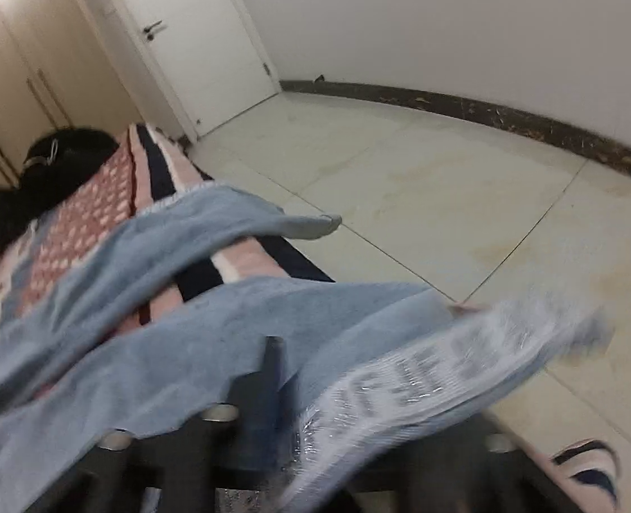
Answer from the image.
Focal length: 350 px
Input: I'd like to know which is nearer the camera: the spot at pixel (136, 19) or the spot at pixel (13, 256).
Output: The spot at pixel (13, 256)
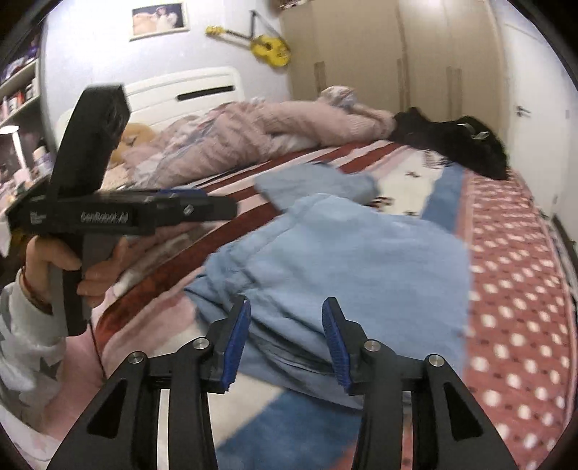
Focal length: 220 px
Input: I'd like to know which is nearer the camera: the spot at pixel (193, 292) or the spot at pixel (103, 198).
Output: The spot at pixel (103, 198)
